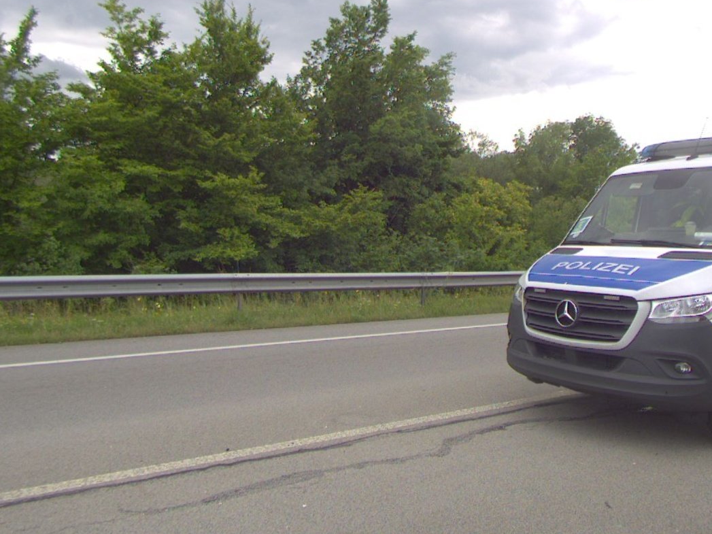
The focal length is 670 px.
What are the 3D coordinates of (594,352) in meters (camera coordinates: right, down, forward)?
(1.79, 0.62, 5.04)

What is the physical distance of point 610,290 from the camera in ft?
16.2

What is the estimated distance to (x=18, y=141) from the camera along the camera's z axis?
1667 cm

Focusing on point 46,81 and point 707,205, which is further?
point 46,81

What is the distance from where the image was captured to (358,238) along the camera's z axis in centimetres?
1855

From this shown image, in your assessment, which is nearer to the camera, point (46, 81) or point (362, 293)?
point (362, 293)

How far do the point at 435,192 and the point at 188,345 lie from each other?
14.0 m

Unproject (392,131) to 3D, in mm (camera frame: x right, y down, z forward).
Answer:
(1111, -4018, 20539)

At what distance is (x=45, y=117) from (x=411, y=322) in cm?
1049

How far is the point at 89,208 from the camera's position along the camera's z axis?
47.3ft

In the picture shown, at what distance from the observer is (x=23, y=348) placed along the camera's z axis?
7975 millimetres

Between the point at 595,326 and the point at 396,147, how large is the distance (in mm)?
16369

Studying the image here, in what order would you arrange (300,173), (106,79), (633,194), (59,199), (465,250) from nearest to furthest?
(633,194) → (59,199) → (106,79) → (465,250) → (300,173)

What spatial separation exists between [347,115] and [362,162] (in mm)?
1646

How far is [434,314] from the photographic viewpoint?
39.8 feet

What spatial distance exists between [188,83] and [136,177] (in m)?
2.72

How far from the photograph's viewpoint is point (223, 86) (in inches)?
657

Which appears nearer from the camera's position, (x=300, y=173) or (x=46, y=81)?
(x=46, y=81)

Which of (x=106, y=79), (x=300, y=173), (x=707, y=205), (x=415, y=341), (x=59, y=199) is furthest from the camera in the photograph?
(x=300, y=173)

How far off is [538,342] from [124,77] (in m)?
13.7

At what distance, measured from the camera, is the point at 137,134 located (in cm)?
1646

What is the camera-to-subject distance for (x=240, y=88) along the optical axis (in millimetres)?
17485

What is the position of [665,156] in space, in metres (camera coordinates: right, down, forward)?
(3.01, -1.03, 6.44)
